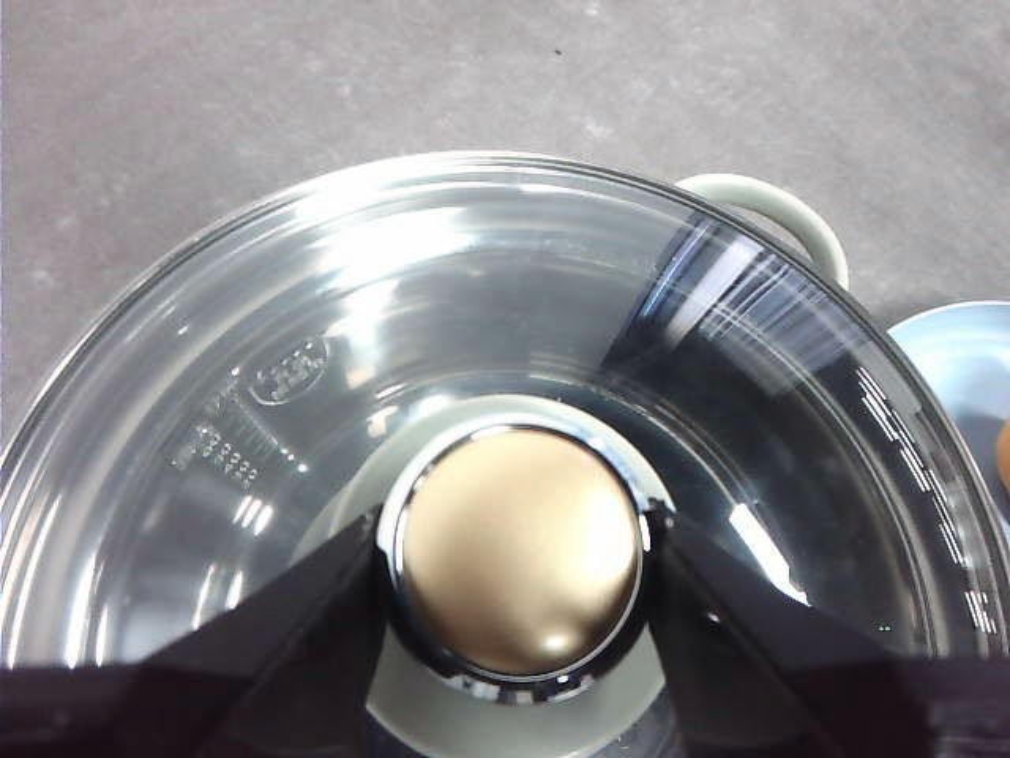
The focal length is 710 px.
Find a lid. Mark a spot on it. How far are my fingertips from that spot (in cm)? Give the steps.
Where the fingertips would meet: at (515, 524), depth ≈ 13.3 cm
Lid: at (387, 303), depth ≈ 20.9 cm
Ahead = object depth − fingertip depth = 20.9 − 13.3 = 7.6 cm
Right of the fingertips ≈ -3.8 cm
Down from the fingertips ≈ -4.9 cm
Distance = √(ahead² + right² + down²) = √(7.6² + (-3.8)² + (-4.9)²) = 9.8 cm
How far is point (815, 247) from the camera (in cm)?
23.1
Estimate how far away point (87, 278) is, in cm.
35.4
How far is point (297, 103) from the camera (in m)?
0.400
